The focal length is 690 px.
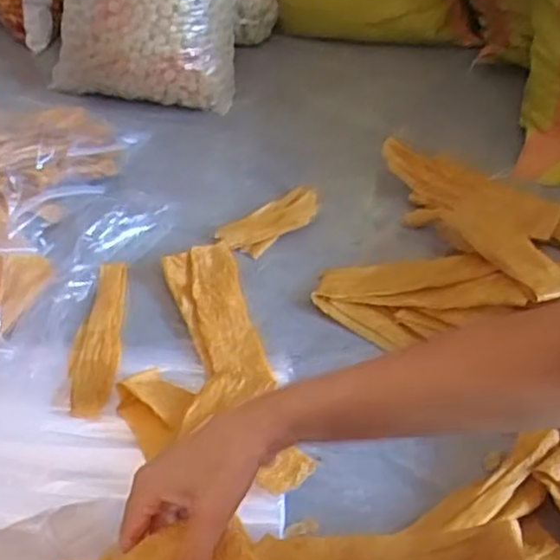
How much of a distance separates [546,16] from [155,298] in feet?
2.682

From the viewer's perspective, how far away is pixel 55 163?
47.18 inches

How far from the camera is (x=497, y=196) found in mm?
1243

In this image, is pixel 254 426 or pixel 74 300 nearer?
pixel 254 426

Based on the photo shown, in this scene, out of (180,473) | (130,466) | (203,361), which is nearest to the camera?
(180,473)

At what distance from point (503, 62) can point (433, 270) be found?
25.82 inches

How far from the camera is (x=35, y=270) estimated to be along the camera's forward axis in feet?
3.558

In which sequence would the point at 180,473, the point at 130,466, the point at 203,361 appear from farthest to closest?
the point at 203,361 > the point at 130,466 > the point at 180,473

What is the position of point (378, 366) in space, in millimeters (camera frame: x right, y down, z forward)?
(62, 55, 443)

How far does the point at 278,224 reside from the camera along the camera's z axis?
3.889 ft

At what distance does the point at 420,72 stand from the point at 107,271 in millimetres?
839

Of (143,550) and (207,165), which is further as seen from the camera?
(207,165)

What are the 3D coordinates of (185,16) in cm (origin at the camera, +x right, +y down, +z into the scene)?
(-18.6, -51.7, 137.0)

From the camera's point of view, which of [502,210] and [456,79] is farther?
[456,79]

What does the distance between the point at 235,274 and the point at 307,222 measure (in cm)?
17.2

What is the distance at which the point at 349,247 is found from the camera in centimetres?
119.8

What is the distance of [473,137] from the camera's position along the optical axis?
1368 millimetres

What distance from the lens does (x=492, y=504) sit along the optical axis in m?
0.804

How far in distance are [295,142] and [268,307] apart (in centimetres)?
45.9

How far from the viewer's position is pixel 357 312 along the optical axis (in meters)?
1.059

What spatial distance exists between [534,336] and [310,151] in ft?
3.349

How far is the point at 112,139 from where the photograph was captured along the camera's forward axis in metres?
1.405

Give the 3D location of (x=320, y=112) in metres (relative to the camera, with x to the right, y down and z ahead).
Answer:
(0.083, -0.345, 1.441)
